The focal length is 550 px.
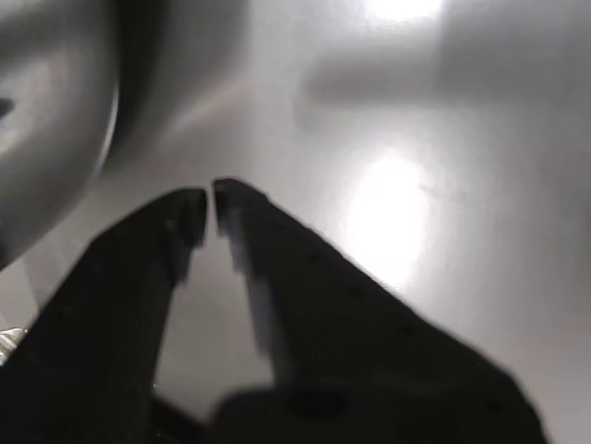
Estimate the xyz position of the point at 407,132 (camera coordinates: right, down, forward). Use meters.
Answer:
(0.028, -0.022, 0.132)

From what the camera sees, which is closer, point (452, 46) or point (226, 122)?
point (452, 46)

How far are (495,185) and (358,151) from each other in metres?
0.037

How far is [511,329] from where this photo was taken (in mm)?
146

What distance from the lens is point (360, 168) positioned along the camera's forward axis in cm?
14.4

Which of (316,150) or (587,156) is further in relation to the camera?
(316,150)

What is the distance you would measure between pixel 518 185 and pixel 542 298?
0.114 feet

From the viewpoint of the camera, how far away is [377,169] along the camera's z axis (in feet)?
0.467

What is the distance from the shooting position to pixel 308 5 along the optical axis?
124 millimetres

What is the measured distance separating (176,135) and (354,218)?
0.204 ft

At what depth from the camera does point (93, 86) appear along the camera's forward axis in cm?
13.6

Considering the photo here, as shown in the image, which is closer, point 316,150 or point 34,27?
point 34,27

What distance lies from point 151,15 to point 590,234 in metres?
0.134

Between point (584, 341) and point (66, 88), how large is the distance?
0.157m

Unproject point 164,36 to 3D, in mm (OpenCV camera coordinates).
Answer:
(-37, -55, 149)

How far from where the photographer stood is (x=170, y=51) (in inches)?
5.96

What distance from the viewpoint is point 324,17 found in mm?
124

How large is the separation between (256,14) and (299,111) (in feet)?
0.093

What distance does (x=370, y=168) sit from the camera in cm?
14.3

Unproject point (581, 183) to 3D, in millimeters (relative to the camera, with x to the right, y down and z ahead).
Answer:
(69, -10, 114)

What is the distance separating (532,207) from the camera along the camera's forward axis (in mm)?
125
